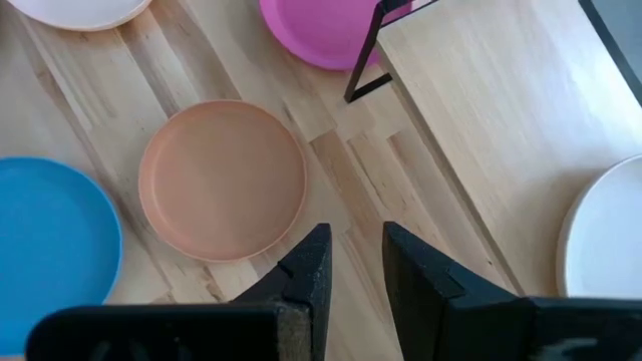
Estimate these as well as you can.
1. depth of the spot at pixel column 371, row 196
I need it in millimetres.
413 millimetres.
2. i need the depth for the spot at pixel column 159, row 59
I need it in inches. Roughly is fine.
15 inches.
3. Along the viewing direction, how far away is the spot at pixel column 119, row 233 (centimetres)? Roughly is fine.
35 centimetres.
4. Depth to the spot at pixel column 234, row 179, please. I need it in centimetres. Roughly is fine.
39 centimetres.
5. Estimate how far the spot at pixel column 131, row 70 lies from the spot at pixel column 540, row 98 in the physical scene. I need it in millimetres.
440 millimetres.
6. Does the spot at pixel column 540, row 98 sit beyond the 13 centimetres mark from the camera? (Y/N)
Y.
